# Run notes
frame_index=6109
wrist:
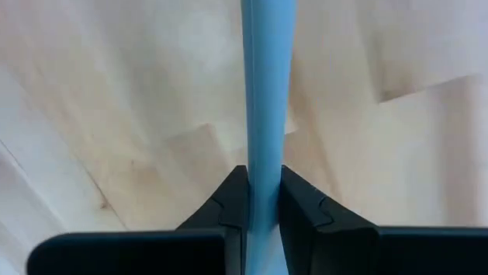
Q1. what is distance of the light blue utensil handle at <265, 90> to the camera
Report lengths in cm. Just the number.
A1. 7.7

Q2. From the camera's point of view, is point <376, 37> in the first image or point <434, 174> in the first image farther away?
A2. point <434, 174> in the first image

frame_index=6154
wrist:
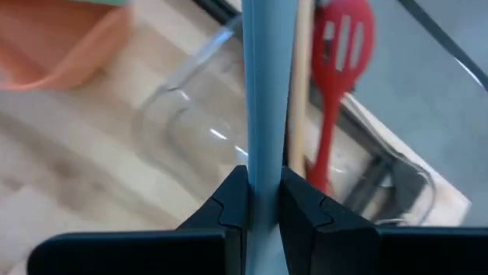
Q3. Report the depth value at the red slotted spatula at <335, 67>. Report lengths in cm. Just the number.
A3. 22.8

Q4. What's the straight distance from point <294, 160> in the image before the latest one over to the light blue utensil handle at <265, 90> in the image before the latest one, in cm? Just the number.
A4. 7.6

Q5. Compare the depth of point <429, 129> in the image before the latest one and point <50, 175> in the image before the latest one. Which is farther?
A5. point <50, 175> in the image before the latest one

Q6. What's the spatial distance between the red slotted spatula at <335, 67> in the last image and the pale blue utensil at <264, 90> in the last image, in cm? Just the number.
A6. 17.6

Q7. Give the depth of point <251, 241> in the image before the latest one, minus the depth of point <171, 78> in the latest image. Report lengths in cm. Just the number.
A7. -19.9

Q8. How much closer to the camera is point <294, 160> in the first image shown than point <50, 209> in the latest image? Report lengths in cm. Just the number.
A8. 12.4

